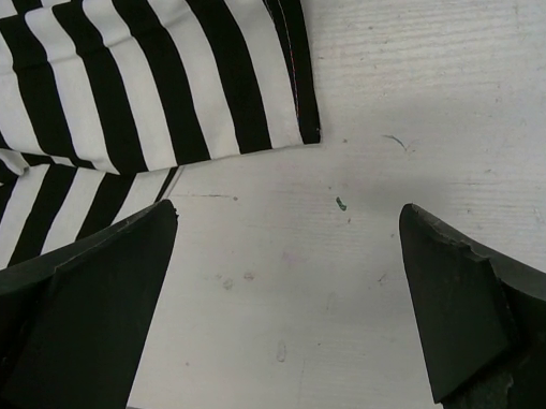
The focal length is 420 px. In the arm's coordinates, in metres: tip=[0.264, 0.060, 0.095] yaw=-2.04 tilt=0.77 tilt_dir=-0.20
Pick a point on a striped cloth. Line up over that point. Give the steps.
Striped cloth: at (121, 64)
Spot straight below the gripper: (331, 175)
Offset right in the picture ≈ -0.119 m
Offset up in the picture ≈ 0.060 m
Picture right, in the arm's axes = (cos(yaw), sin(yaw)) = (cos(-2.04), sin(-2.04)) = (-0.452, -0.892)
Picture up, in the arm's axes = (-sin(yaw), cos(yaw)) = (0.892, -0.452)
Move = offset right × picture right + offset up × picture up = -0.119 × (-0.452, -0.892) + 0.060 × (0.892, -0.452) = (0.107, 0.079) m
Target = tip + move = (0.264, 0.060) + (0.107, 0.079) = (0.371, 0.139) m
Distance to move = √(0.107² + 0.079²) = 0.133 m
Lined up before moving (within 0.02 m)? 0.133 ≥ 0.02, so no
